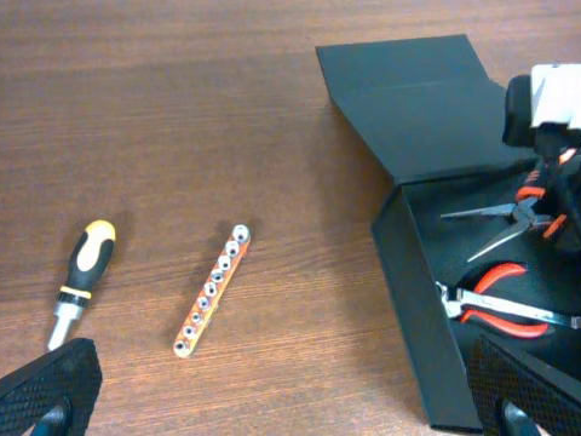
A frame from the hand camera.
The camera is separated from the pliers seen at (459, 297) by 34.3 centimetres.
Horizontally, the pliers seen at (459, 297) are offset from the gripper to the right.
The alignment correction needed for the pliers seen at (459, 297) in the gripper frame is 15.1 centimetres to the right and 14.0 centimetres down.
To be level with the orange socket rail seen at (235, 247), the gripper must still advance 22.8 centimetres.
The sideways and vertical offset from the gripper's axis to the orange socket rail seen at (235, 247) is 4.5 centimetres to the left and 10.2 centimetres down.
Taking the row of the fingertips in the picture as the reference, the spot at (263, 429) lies below it.
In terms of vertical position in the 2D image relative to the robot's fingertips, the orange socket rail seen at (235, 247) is further up.
